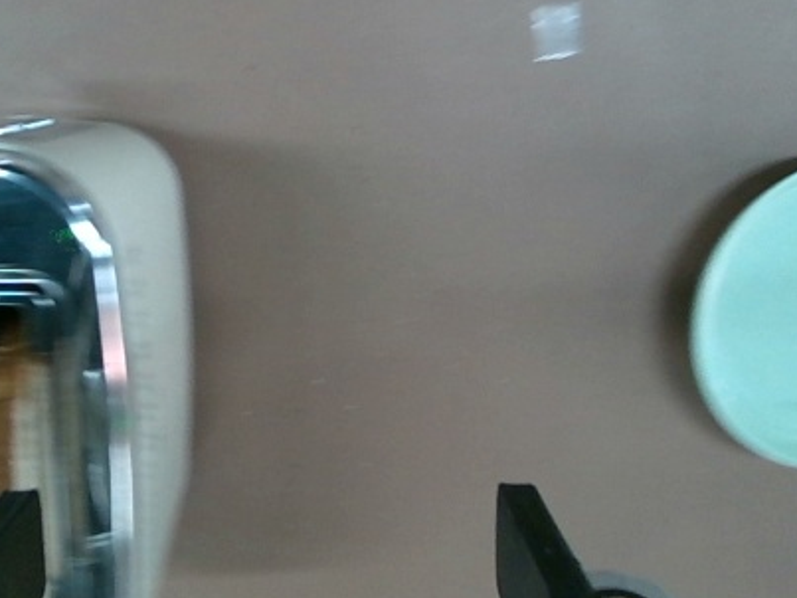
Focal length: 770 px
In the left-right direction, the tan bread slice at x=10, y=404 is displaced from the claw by 10.4 cm to the left.
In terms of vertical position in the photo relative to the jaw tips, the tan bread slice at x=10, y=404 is further up.
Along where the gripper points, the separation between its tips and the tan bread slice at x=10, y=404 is 11.3 cm.
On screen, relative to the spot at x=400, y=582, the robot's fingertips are higher.
